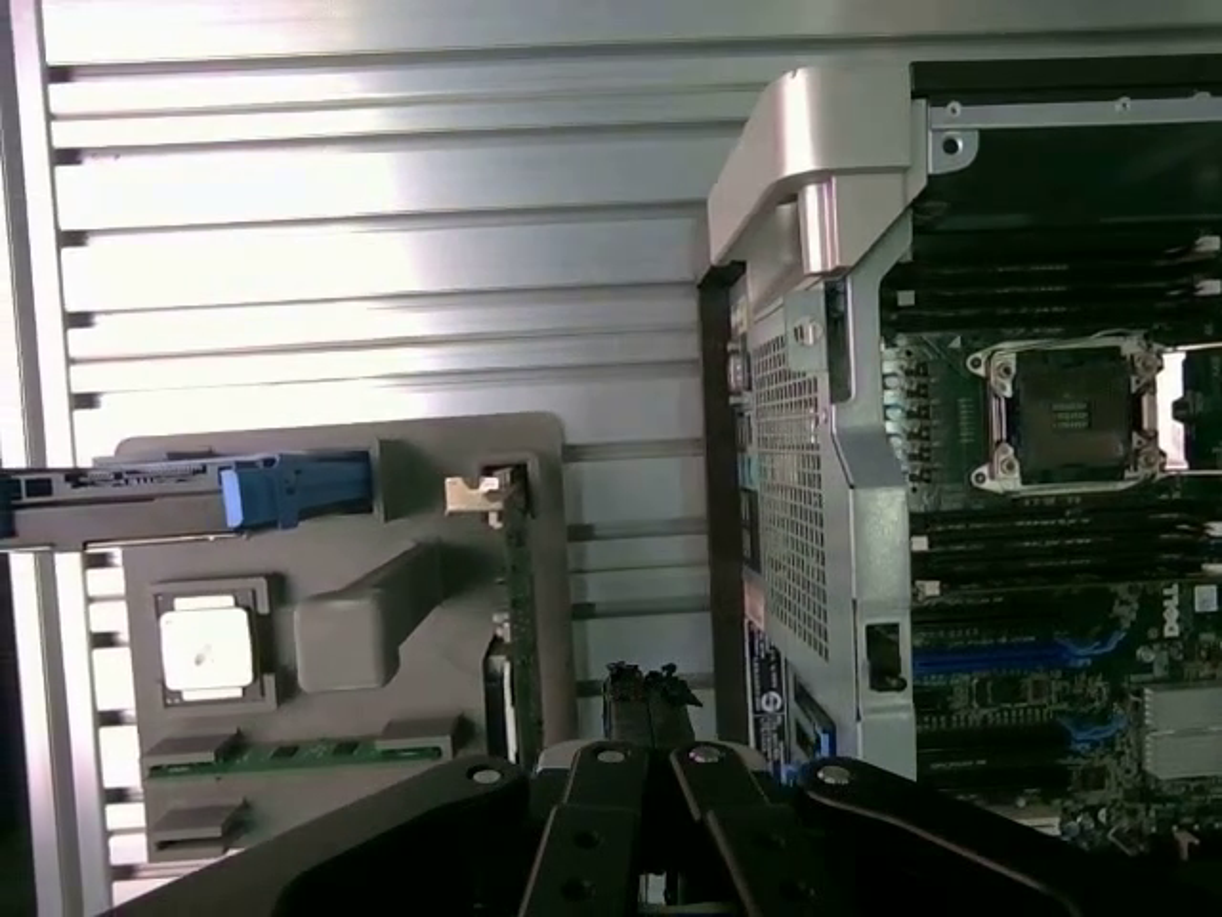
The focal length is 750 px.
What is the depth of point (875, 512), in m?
0.213
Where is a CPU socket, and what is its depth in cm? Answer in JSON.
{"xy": [1072, 402], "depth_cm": 36.4}
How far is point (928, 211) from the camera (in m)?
0.331
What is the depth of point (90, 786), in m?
0.376
